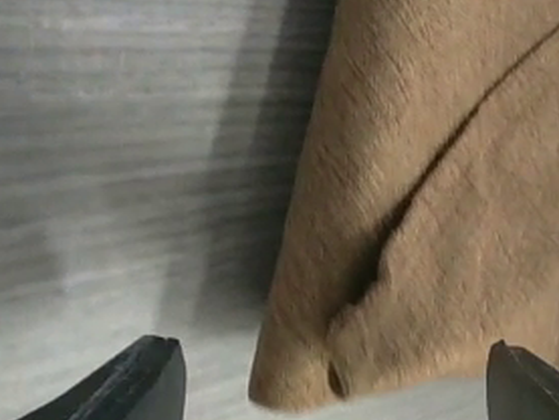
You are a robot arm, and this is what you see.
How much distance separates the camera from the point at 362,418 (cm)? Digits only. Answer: 23.9
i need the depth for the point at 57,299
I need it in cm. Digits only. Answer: 16.4
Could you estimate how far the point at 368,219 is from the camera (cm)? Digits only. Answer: 17.5
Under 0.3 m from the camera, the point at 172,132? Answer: yes
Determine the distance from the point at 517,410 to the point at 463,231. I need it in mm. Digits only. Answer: 88
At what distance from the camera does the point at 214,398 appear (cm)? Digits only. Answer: 19.9
